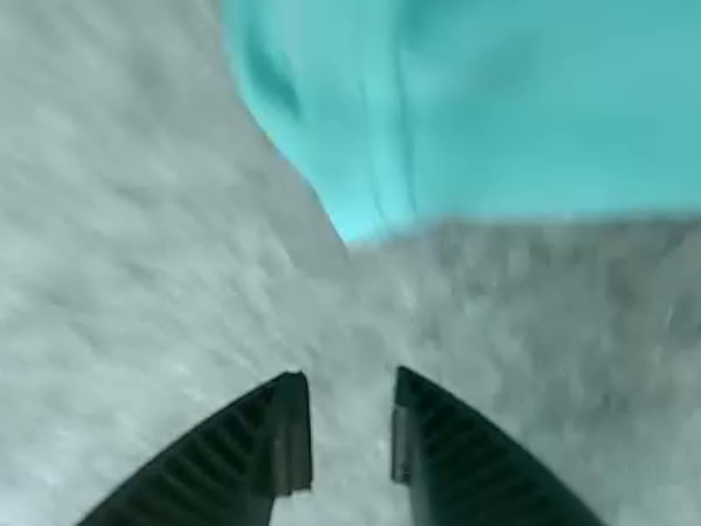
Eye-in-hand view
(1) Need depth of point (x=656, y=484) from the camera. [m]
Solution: It's 0.22 m away.
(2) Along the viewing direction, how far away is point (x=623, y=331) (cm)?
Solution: Roughly 19 cm.
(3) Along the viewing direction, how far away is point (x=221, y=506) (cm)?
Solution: About 10 cm.
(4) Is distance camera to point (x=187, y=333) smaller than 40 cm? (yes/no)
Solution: yes
